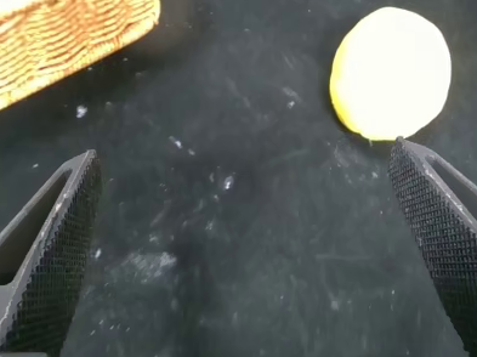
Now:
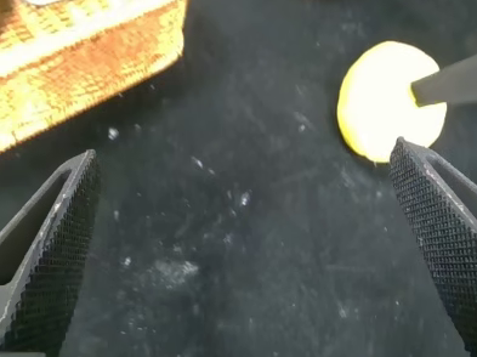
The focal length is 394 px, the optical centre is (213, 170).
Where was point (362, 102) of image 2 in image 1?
[357, 74]
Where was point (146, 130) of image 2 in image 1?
[118, 108]
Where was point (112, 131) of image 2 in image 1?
[80, 109]
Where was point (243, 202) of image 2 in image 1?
[226, 186]
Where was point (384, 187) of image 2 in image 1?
[380, 167]
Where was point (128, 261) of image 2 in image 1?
[98, 254]
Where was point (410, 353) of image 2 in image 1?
[406, 346]
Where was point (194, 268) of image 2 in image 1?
[172, 260]
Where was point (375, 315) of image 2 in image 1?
[369, 306]
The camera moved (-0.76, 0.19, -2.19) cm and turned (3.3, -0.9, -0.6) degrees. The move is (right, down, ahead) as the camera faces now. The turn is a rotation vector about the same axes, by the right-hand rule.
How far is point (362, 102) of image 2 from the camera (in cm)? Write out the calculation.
In image 1: (357, 74)
Lens distortion: small
With the camera's turn undone = (357, 74) rotated by (-3.3, 0.9, 0.6) degrees = (363, 99)
Disparity in y = 99 - 102 = -3 px, too small to triangulate
Depth ~ 23.7 cm
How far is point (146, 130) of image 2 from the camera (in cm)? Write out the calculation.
In image 1: (118, 108)
Lens distortion: small
With the camera's turn undone = (118, 108) rotated by (-3.3, 0.9, 0.6) degrees = (126, 130)
Disparity in x = 126 - 146 = -20 px
Pixels from centre = 126 - 213 = -87 px
Depth = (focal length * move right - pixels from centre * move ahead) / disparity = (394 * (-0.76) - (-87) * (-2.19)) / (-20) = (-299.44 - 190.53) / (-20) = -489.97 / (-20) = 24.5 cm
